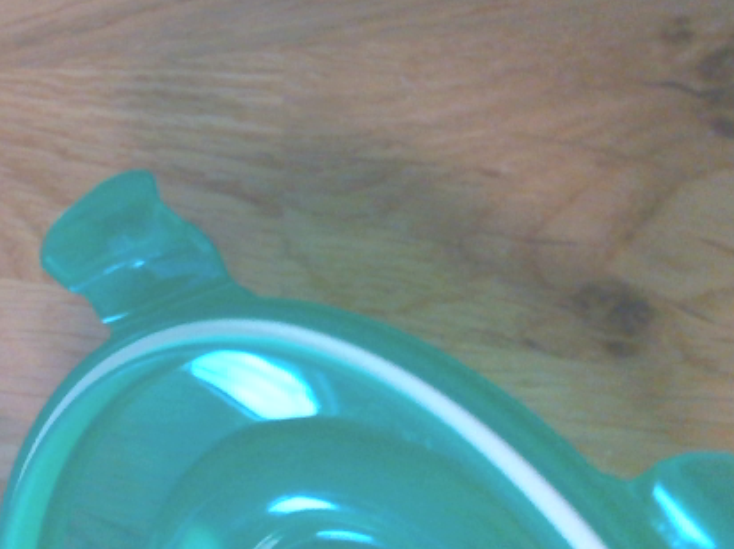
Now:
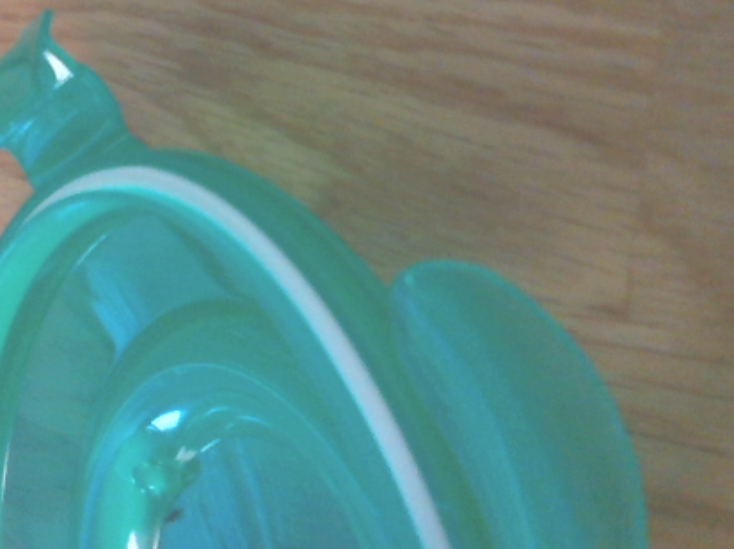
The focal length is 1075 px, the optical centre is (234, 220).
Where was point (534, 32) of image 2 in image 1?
[217, 135]
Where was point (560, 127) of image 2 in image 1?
[237, 194]
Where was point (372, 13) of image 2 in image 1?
[127, 127]
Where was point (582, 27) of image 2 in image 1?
[242, 130]
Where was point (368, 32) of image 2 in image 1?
[126, 140]
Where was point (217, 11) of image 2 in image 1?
[34, 130]
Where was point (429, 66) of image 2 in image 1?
[162, 160]
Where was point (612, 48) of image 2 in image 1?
[258, 143]
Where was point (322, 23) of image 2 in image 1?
[99, 135]
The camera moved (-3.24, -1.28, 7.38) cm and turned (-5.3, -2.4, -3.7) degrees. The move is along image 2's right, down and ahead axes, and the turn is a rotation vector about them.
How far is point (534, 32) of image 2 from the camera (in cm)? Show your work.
Same point in image 1: (217, 135)
Lens distortion: small
Without the rotation = (217, 135) rotated by (5.3, 2.4, 3.7) degrees = (271, 34)
Disparity in x = 271 - 534 = -263 px
Pixels from centre = 271 - 234 = 37 px
Depth = (focal length * move right - pixels from centre * move ahead) / disparity = (1075 * (-3.24) - 37 * 7.38) / (-263) = (-3483 - 273.06) / (-263) = -3756.06 / (-263) = 14.3 cm
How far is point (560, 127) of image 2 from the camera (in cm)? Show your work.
Same point in image 1: (237, 194)
Lens distortion: small
Without the rotation = (237, 194) rotated by (5.3, 2.4, 3.7) degrees = (287, 96)
Disparity in x = 287 - 560 = -273 px
Pixels from centre = 287 - 234 = 53 px
Depth = (focal length * move right - pixels from centre * move ahead) / disparity = (1075 * (-3.24) - 53 * 7.38) / (-273) = (-3483 - 391.14) / (-273) = -3874.14 / (-273) = 14.2 cm
